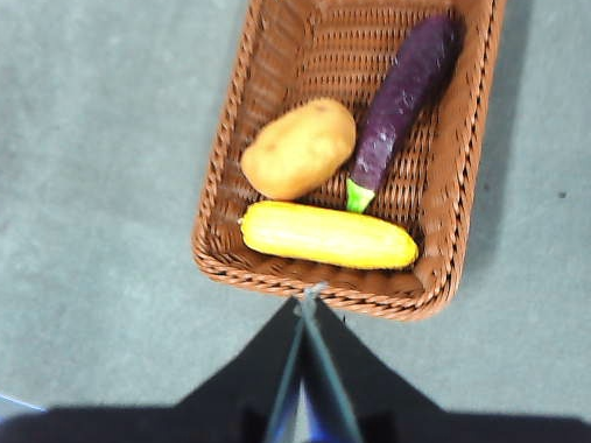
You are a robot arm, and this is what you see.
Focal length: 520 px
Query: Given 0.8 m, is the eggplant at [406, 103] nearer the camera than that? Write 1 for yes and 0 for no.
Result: 1
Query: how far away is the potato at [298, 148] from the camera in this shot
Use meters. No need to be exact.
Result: Around 0.38 m.
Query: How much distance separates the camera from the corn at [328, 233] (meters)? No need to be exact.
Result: Estimated at 0.38 m.
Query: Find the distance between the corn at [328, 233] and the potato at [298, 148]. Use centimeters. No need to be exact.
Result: 7 cm
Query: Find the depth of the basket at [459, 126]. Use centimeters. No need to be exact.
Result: Close to 37 cm.
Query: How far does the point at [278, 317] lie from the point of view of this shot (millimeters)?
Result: The point at [278, 317] sits about 116 mm away.
